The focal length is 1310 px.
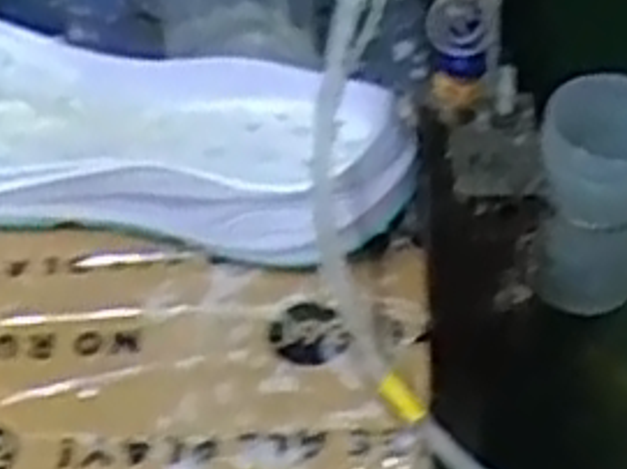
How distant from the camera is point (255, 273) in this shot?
1.816ft

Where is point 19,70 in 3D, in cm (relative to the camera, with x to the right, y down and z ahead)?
(-13.2, -7.5, 63.3)

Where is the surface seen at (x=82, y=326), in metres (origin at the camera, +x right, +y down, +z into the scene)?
(-0.091, 0.037, 0.541)

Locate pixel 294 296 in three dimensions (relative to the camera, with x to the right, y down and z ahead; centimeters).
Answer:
(-0.7, 2.5, 53.6)

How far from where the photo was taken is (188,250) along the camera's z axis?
563 millimetres

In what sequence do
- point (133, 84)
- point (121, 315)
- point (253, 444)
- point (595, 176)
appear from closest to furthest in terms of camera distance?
point (253, 444) → point (121, 315) → point (133, 84) → point (595, 176)

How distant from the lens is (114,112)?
60.5cm

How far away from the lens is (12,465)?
488 mm

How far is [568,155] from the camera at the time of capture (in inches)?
27.38

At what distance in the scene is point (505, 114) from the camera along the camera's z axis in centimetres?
73.6

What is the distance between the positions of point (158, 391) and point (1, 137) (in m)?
0.145

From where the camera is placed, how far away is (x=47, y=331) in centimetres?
54.0

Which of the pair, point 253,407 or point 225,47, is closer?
point 253,407

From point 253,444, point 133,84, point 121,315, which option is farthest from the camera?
point 133,84

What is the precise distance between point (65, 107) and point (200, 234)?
98 mm

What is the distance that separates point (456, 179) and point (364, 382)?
0.211 m

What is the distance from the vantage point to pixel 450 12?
0.625 meters

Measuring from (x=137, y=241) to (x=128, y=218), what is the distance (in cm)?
1.1

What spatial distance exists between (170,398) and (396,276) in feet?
0.345

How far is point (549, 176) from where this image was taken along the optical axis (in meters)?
0.710

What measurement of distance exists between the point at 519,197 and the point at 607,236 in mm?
68

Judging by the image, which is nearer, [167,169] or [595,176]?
[167,169]

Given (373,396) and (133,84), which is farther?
(133,84)
